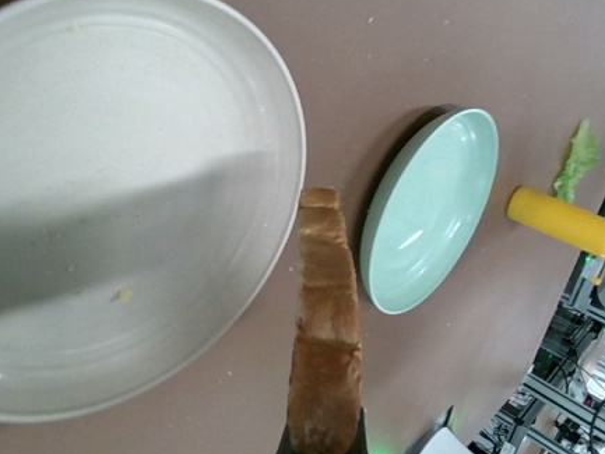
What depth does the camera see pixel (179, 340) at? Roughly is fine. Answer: Around 0.32 m.
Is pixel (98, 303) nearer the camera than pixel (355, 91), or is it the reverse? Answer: Pixel (98, 303) is nearer the lens.
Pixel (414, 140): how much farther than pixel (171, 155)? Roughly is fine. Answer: I'd say 0.16 m.
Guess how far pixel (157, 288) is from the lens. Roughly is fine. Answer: It's 0.30 m away.
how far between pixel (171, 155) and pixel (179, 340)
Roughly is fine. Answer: Around 0.11 m, point to point.
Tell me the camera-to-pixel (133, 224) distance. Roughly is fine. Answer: It's about 0.27 m away.
